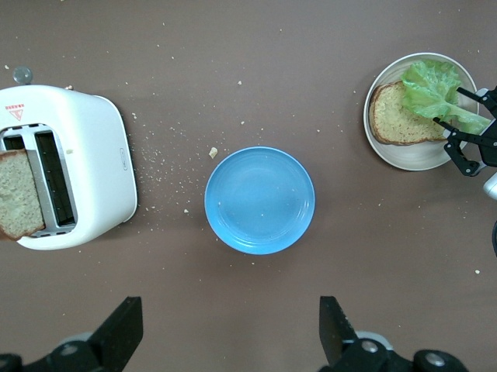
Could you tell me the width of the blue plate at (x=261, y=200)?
19.8 cm

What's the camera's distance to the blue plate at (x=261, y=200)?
55.8 cm

